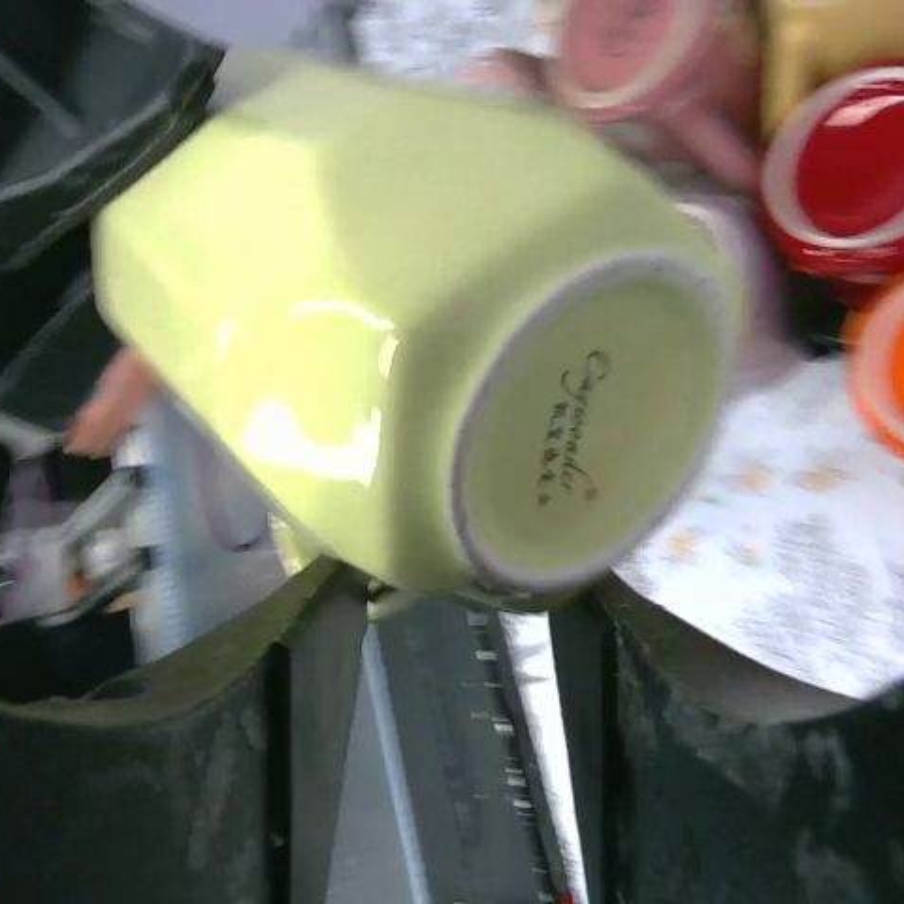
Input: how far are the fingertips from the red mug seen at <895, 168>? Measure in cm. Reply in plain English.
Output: About 24.6 cm from the red mug seen at <895, 168>.
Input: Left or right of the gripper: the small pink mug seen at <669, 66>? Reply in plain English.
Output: The answer is right.
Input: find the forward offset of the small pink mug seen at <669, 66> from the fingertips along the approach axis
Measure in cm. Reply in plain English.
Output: 24.6 cm or so.
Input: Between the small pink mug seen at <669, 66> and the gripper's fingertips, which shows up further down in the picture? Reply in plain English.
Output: In the picture, the gripper's fingertips appear further down.
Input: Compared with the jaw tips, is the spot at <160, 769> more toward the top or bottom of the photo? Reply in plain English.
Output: The spot at <160, 769> is closer to the bottom edge than the jaw tips.
